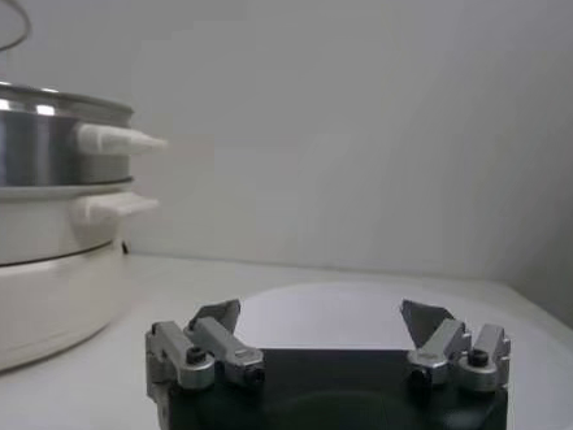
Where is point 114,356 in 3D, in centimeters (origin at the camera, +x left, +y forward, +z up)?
(15.3, 38.7, -12.7)

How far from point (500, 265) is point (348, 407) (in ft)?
2.268

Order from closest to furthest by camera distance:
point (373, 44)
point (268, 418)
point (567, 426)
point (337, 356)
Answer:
point (268, 418), point (337, 356), point (567, 426), point (373, 44)

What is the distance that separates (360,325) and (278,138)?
0.350m

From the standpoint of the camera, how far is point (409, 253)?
725mm

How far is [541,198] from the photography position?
2.305ft

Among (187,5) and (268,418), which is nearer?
(268,418)

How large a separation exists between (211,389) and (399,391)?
0.205 feet

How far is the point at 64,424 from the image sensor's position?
0.292 m

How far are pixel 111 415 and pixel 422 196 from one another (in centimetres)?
56.3

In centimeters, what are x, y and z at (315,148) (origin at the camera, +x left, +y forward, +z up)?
(-4.8, 70.1, 10.9)

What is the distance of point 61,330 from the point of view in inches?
14.47

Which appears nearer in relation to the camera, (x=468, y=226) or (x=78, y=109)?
(x=78, y=109)

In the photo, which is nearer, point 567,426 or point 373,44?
point 567,426

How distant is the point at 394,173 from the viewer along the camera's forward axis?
27.68 inches

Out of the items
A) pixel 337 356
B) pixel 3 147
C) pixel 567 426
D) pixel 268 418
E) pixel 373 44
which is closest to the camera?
pixel 268 418

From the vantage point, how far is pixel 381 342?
444 millimetres

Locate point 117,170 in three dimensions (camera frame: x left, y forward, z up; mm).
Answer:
(162, 413, 42)

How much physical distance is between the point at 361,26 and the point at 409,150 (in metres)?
0.212

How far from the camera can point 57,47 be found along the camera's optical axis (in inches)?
27.29

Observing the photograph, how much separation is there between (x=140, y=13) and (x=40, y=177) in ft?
1.489

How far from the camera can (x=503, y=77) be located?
0.672m

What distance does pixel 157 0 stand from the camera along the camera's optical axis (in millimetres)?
674
